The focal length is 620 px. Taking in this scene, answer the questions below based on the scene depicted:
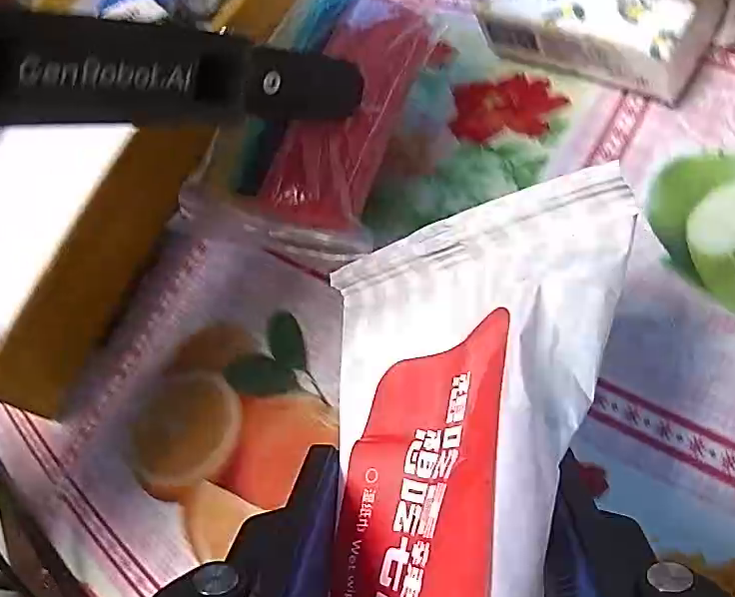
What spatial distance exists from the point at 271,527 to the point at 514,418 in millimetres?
41

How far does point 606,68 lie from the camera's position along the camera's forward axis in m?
0.174

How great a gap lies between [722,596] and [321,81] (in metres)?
0.132

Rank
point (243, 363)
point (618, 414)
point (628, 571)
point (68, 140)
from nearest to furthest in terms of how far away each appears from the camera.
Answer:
point (628, 571) < point (618, 414) < point (243, 363) < point (68, 140)

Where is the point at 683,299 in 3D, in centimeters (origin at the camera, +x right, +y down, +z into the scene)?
(8.3, 0.0, 14.8)

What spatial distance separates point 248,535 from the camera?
9.0 centimetres

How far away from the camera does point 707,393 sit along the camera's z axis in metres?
0.136

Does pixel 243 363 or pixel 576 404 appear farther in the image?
pixel 243 363

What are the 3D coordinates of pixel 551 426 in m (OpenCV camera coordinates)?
(0.026, 0.019, 0.084)

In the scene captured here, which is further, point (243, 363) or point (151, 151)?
point (151, 151)

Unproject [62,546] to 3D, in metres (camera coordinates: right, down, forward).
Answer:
(-0.122, 0.095, 0.206)

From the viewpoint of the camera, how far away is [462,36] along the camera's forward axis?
0.221 m

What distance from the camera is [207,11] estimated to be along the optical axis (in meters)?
0.253

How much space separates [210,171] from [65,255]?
0.075 meters

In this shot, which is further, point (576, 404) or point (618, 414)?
point (618, 414)

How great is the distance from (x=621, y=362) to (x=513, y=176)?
0.069 m

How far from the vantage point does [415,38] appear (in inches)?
6.99

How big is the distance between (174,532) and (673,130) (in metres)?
0.205

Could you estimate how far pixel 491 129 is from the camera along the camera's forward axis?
19.6cm

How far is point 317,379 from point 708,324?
0.114m

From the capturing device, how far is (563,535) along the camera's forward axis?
8.5 cm

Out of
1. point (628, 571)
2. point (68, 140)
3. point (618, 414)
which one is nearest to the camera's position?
point (628, 571)

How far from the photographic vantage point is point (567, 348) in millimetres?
88
